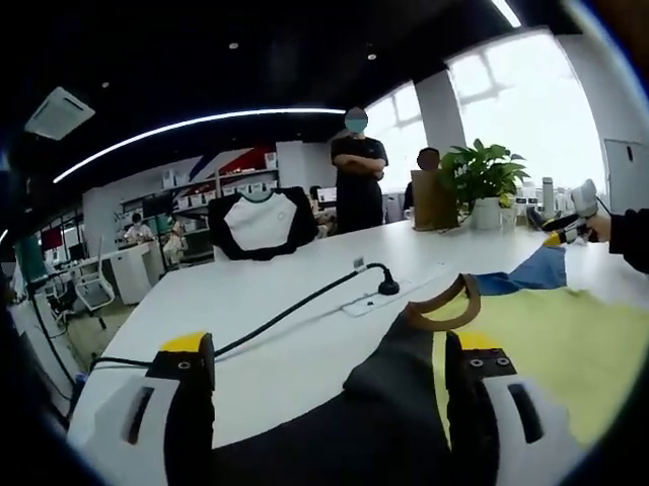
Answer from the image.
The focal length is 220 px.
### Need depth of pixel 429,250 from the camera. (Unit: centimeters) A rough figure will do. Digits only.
55

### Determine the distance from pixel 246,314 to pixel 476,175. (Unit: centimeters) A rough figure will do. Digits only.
84

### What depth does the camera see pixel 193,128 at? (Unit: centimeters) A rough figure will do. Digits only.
319

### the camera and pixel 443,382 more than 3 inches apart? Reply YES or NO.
YES

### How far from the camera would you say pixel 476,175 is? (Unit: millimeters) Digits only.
640

